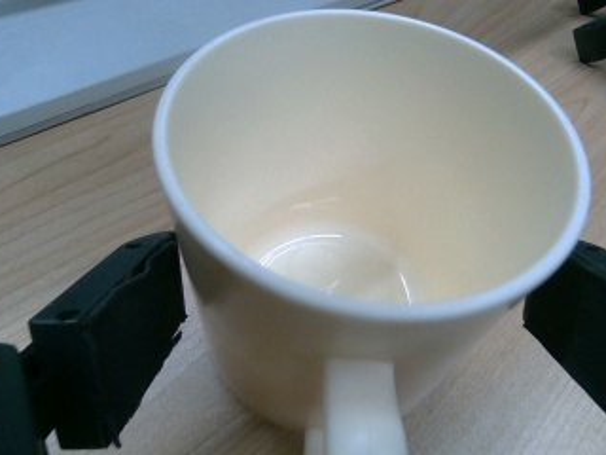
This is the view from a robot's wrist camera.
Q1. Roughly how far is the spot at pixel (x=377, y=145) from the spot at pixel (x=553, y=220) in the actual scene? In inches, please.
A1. 2.1 in.

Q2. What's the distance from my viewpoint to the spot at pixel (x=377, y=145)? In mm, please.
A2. 115 mm.

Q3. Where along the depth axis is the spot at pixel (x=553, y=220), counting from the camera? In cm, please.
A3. 7.0 cm.

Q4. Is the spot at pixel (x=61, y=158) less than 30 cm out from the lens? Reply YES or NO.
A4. YES.

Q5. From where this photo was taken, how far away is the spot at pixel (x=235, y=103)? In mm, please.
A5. 91 mm.

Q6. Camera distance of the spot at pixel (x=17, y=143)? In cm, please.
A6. 19.2 cm.

